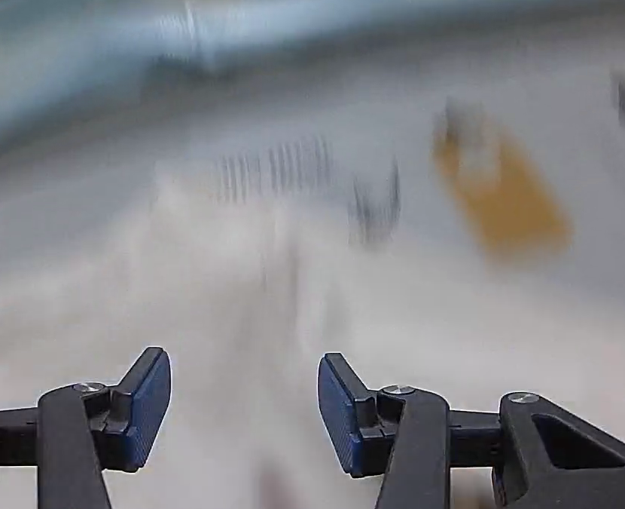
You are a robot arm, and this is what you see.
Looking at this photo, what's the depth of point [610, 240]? 0.295 m.
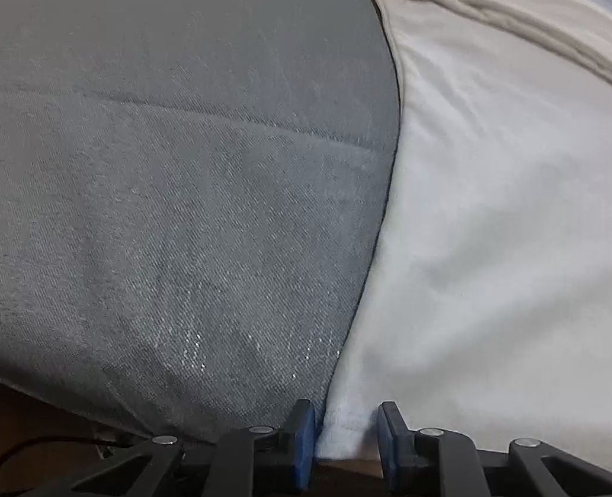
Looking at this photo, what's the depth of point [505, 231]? 0.216 m.
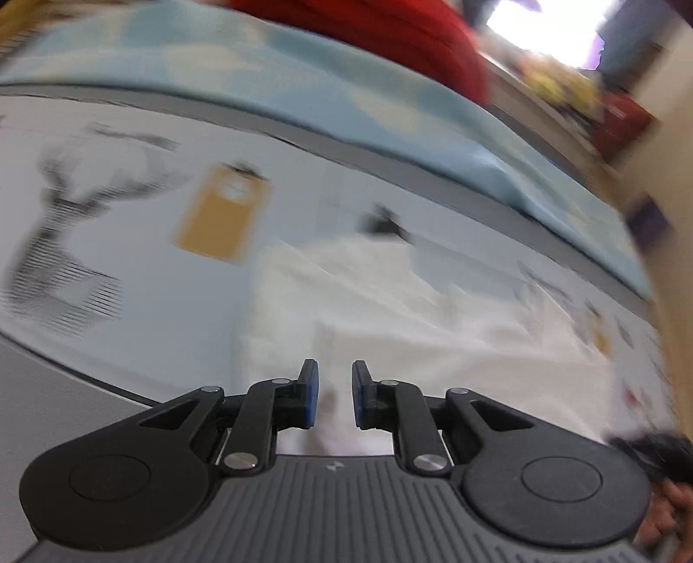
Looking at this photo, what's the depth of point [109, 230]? 0.225 m.
